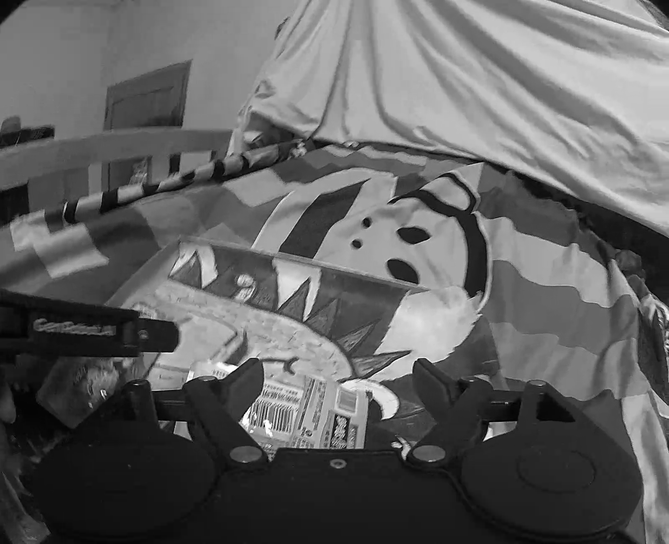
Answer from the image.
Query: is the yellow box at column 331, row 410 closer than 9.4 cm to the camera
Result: no
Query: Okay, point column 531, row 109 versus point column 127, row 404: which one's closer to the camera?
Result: point column 127, row 404
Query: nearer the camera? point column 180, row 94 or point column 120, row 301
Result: point column 120, row 301
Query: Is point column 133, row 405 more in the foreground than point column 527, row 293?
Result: yes
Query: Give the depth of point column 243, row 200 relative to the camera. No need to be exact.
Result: 44 cm
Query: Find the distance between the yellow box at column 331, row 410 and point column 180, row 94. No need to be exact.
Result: 154 cm
